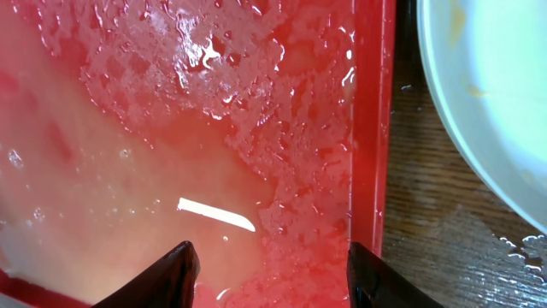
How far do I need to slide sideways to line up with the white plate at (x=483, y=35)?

Right by 0.072 m

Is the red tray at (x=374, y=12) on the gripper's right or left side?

Right

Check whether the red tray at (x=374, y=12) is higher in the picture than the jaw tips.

Yes

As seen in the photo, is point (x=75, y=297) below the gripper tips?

Yes

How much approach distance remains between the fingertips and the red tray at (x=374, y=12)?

0.043 m

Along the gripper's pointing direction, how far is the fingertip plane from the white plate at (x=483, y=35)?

0.031 m

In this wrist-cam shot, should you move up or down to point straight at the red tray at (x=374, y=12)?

Up

